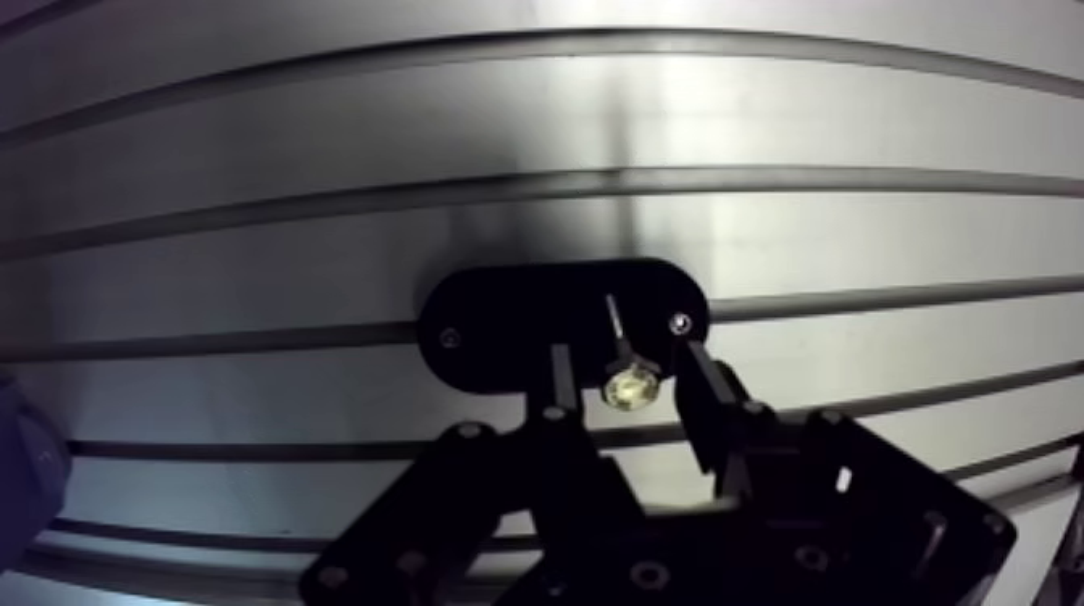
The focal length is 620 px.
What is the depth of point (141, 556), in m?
0.26
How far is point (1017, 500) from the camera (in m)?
0.26
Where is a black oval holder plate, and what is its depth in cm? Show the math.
Pixel: (502, 311)
Edge pixels: (418, 335), (709, 317)
Apparent span = sqrt((709 - 418)^2 + (335 - 317)^2) = 292 px
Real span ≈ 10.4 cm
Depth = focal length * real span / apparent span = 620 * 10.4 / 292 = 22.1 cm
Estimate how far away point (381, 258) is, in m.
0.22
